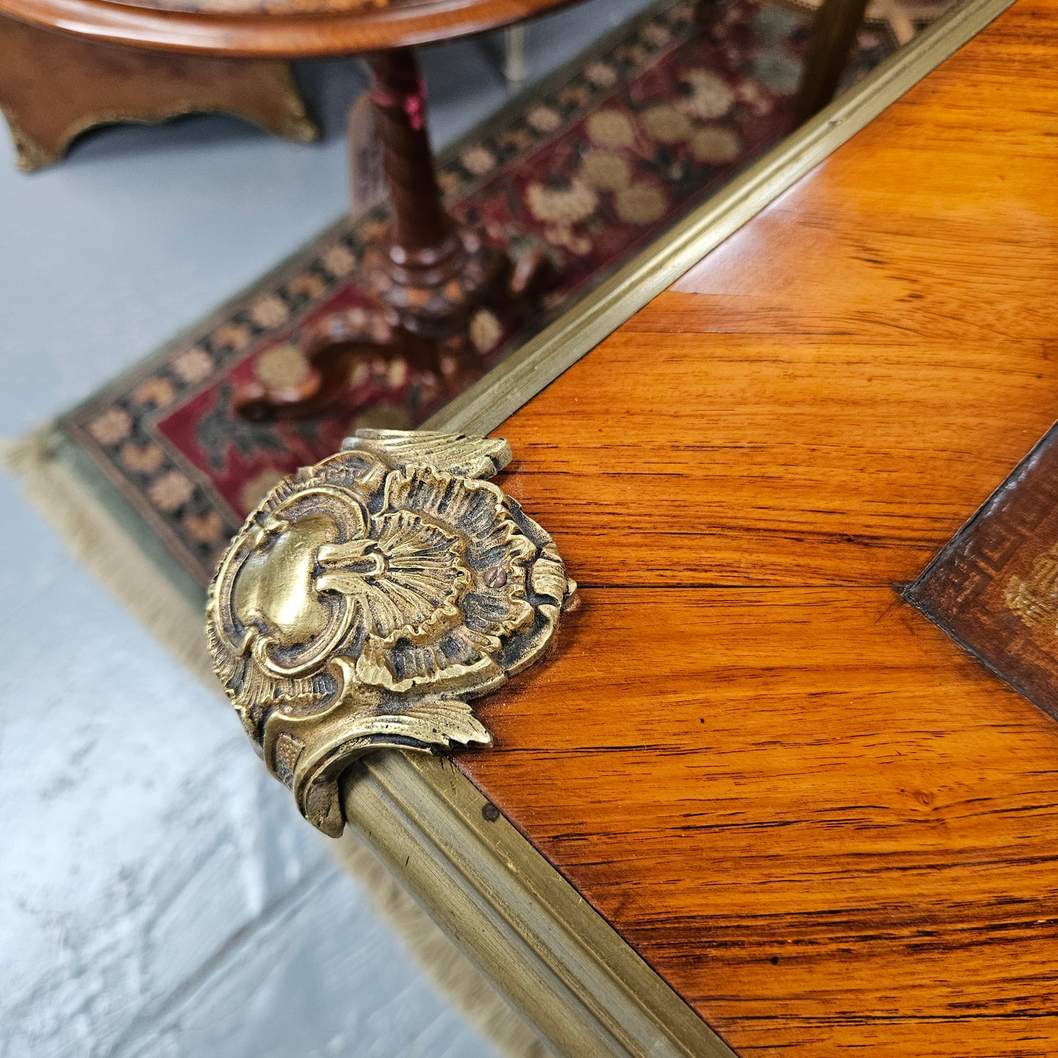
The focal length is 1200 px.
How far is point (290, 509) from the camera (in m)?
0.898
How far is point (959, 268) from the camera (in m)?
1.007
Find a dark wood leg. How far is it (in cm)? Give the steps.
Position in the image: (406, 271)
Edges: (323, 408), (413, 55)
Apparent size = √((413 − 323)² + (408 − 55)²) = 364 px
True size ≈ 48.0 cm
Depth = focal length × true size ÷ apparent size = 1200 × 48.0 ÷ 364 = 158.2 cm
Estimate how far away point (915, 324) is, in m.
0.984
